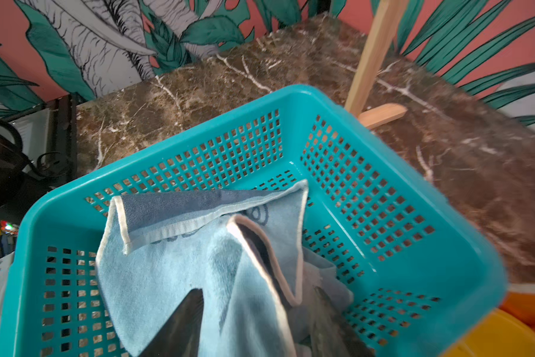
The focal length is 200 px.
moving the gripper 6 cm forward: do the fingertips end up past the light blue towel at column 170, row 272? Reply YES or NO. NO.
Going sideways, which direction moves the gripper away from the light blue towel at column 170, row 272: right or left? right
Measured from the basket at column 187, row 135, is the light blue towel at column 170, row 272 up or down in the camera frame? down
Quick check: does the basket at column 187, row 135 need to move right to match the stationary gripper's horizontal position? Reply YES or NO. YES.
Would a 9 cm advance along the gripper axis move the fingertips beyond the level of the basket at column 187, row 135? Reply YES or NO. NO.
